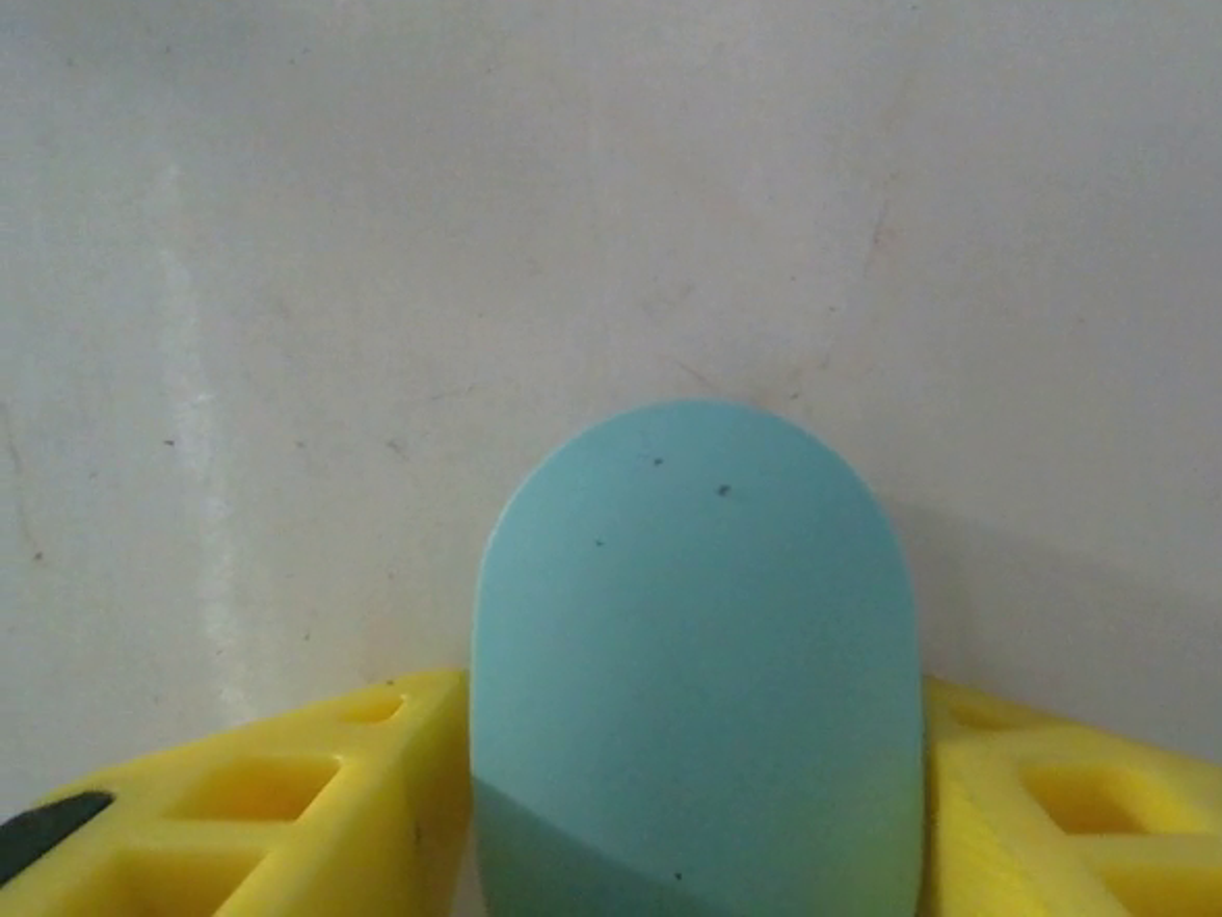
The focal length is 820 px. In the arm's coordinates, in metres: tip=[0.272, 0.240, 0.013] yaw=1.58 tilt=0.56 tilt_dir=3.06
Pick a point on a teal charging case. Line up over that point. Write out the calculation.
Teal charging case: at (695, 645)
Going straight down, the gripper lands at: (672, 710)
Offset right in the picture ≈ 0.000 m
Offset up in the picture ≈ 0.012 m
Picture right, in the arm's axes = (cos(yaw), sin(yaw)) = (cos(1.58), sin(1.58)) = (-0.009, 1.000)
Picture up, in the arm's axes = (-sin(yaw), cos(yaw)) = (-1.000, -0.009)
Move = offset right × picture right + offset up × picture up = 0.000 × (-0.009, 1.000) + 0.012 × (-1.000, -0.009) = (-0.012, 0.000) m
Target = tip + move = (0.272, 0.240) + (-0.012, 0.000) = (0.260, 0.240) m
Distance to move = √((-0.012)² + 0.000²) = 0.012 m
Lined up to begin with (within 0.02 m)? 0.012 < 0.02, so yes
